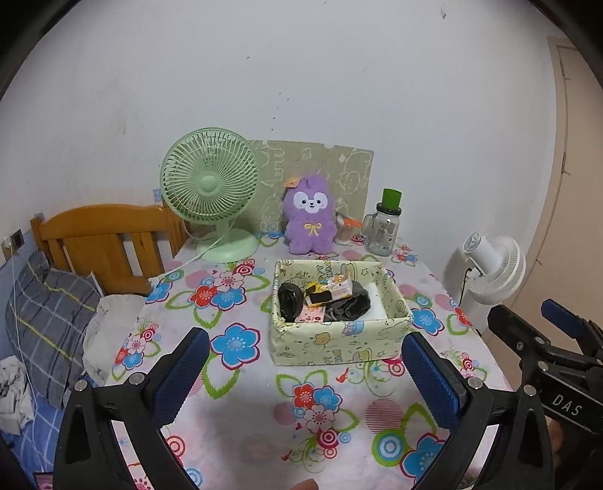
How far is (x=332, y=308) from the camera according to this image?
35.5cm

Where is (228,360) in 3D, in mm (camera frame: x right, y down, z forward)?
(-118, 150, 324)

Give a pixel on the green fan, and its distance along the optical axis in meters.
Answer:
(211, 176), 0.401 meters

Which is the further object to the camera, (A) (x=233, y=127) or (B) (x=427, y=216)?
(B) (x=427, y=216)

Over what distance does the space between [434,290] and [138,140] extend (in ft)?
3.130

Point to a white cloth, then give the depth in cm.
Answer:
(377, 301), 37.3 cm

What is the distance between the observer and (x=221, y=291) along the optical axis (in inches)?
18.26

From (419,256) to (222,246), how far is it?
71.0 cm

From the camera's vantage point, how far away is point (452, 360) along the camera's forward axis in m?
0.333

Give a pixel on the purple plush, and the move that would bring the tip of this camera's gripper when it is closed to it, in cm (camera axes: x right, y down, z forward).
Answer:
[309,218], offset (1.4, -14.9, 45.8)

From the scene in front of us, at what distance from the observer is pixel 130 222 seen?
60.5 cm

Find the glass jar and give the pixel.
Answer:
(384, 234)

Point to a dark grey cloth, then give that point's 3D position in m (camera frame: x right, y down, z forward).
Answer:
(348, 306), at (0.071, 0.069, 0.363)

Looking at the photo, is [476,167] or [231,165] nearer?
[231,165]

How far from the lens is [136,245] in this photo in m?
0.657

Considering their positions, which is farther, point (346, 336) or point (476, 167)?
point (476, 167)

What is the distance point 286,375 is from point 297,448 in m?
0.115

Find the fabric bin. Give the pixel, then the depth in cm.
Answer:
(335,348), 29.8 cm

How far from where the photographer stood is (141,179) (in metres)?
0.572

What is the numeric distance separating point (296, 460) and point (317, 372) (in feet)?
0.460

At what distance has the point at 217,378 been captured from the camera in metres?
0.293

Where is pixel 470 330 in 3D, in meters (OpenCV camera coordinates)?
(0.366, 0.147, 0.397)

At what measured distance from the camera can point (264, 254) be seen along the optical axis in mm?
606
